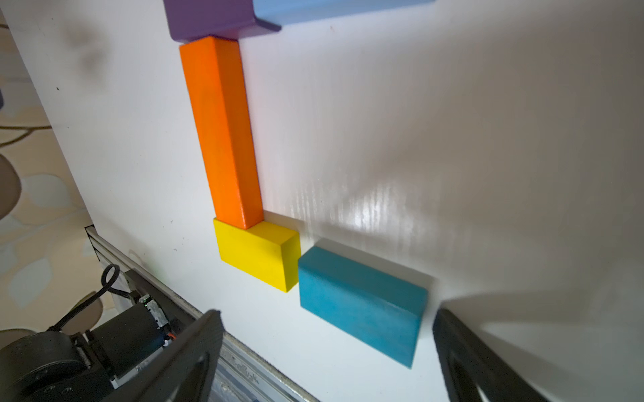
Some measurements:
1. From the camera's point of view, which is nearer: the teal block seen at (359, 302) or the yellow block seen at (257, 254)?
the teal block
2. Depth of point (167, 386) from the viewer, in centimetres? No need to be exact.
~7 cm
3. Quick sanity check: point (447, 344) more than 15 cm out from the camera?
nope
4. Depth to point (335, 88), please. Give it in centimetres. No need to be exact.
~9 cm
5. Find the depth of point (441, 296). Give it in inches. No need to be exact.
~4 in
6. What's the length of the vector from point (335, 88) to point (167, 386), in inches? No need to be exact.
~4 in
